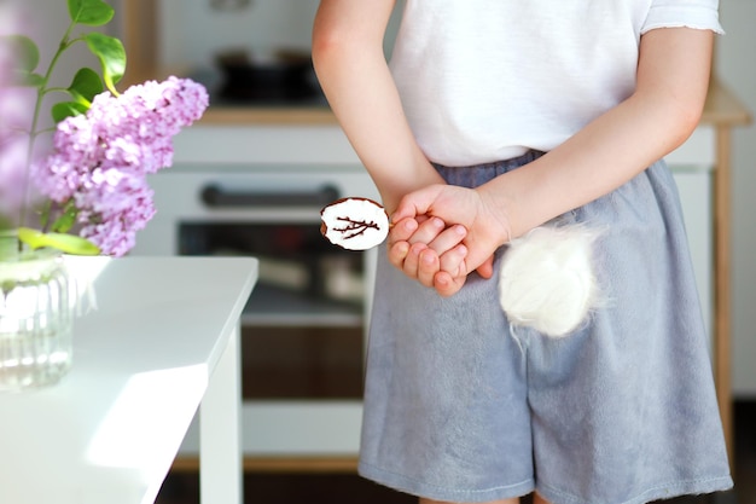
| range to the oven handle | 2.61m |
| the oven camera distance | 2.77m |
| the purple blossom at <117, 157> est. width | 0.08m |
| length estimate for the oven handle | 0.19m |
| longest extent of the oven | 0.50m |
